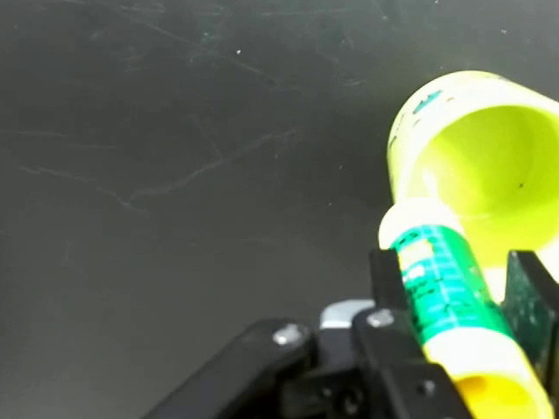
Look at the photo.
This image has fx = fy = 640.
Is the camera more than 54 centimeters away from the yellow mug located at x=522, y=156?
no
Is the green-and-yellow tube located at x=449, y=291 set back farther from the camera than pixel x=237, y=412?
yes
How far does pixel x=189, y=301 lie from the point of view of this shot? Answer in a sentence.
That's 39 centimeters.
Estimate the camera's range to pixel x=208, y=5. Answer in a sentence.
The depth is 33 centimeters.
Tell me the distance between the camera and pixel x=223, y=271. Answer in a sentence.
I'd say 38 centimeters.
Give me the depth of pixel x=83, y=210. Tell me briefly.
Approximately 38 centimeters.
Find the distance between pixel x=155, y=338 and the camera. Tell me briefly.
About 40 centimeters from the camera.
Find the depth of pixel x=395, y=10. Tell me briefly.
Roughly 32 centimeters.
